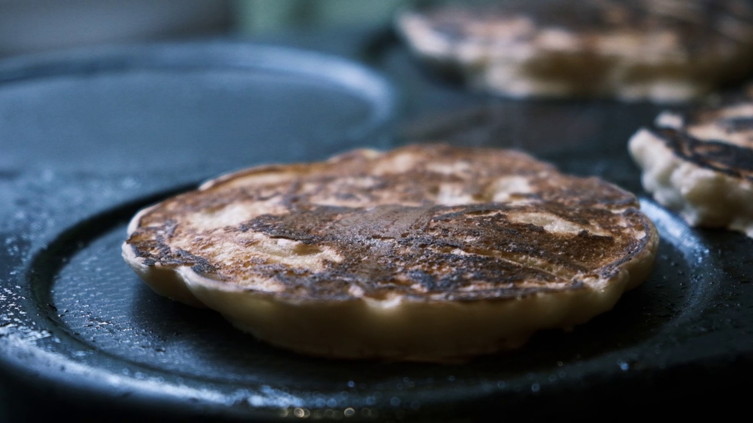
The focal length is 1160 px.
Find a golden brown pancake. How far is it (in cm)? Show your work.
Location: (397, 249)
Edges: (126, 254), (653, 249)
Apparent size = √((653 − 126)² + (254 − 249)²) = 527 px
Physical size ≈ 9.8 cm
Depth = focal length × physical size / apparent size = 1160 × 9.8 / 527 = 21.6 cm
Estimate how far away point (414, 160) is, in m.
0.270
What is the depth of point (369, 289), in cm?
20.2
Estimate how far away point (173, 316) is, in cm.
22.0
